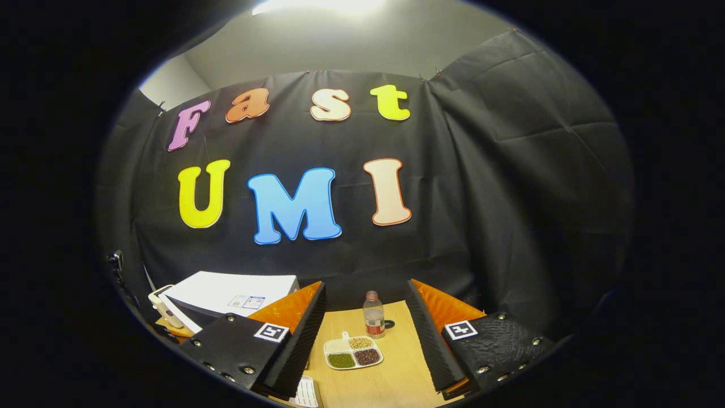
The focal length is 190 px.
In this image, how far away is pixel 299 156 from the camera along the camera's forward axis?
68.4cm

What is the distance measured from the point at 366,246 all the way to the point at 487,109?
2.928 feet

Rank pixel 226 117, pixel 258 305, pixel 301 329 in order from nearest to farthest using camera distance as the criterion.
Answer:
pixel 301 329 → pixel 258 305 → pixel 226 117

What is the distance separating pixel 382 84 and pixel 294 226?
965 millimetres

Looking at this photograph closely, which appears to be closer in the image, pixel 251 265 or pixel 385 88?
pixel 251 265

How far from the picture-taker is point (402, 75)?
834mm

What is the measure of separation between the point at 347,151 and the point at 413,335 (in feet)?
2.706

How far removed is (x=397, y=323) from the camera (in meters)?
0.502

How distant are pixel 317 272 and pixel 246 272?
31.3 centimetres

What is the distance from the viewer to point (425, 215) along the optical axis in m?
0.776

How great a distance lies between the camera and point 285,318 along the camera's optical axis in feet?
0.269

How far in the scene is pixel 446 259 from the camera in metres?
0.749

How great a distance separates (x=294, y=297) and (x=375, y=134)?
31.94 inches

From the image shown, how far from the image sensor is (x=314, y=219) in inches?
27.31

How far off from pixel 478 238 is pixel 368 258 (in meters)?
0.499

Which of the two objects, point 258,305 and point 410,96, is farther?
point 410,96

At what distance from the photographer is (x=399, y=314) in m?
0.559

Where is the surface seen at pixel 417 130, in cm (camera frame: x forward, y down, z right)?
(81.5, -44.8, 27.5)

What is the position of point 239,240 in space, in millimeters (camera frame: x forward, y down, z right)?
(602, 149, -504)

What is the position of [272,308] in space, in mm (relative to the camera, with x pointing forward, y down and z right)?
(92, 75, -60)

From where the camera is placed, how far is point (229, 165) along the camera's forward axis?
0.581 m

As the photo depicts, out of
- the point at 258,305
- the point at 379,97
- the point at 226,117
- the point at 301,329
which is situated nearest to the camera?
the point at 301,329
